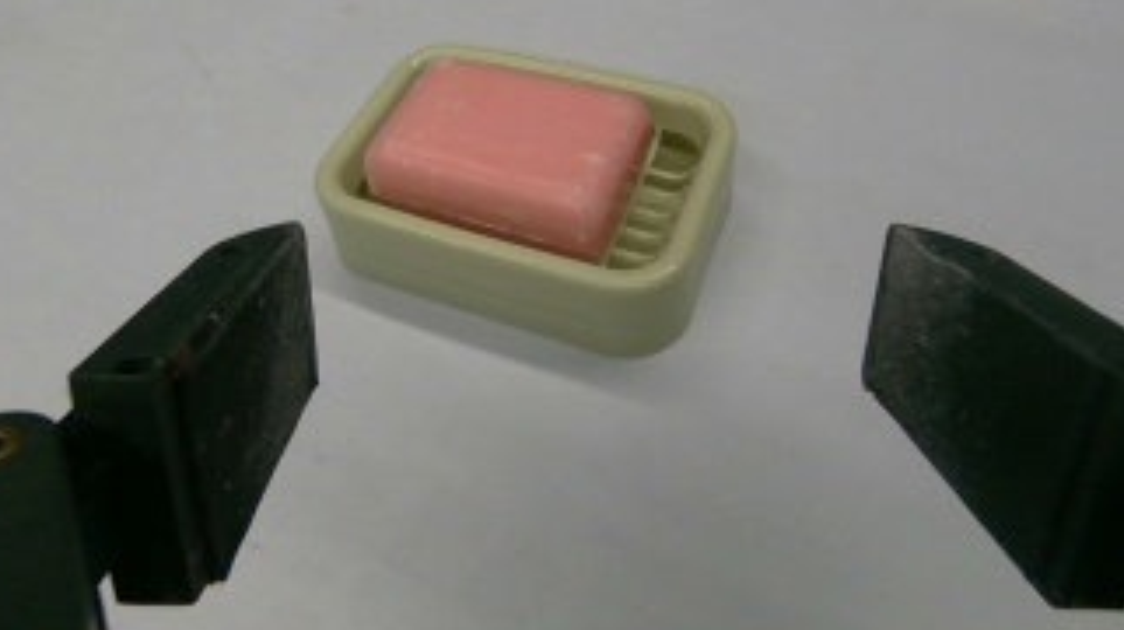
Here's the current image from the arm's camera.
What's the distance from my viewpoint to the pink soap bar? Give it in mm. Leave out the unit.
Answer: 222
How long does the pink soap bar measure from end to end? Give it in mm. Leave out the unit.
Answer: 78
